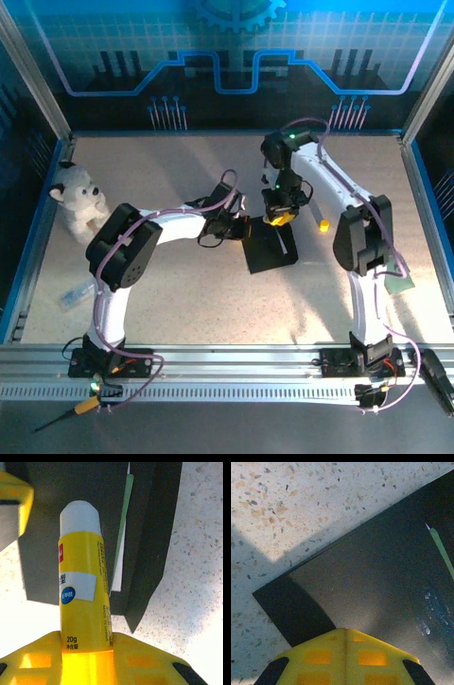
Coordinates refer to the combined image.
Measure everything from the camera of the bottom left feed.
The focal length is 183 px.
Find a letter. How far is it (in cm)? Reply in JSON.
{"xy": [118, 573], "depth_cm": 19.8}
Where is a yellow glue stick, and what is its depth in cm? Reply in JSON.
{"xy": [81, 578], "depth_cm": 8.6}
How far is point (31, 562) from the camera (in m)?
0.206
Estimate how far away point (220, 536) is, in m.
0.162
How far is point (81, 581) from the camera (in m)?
0.085
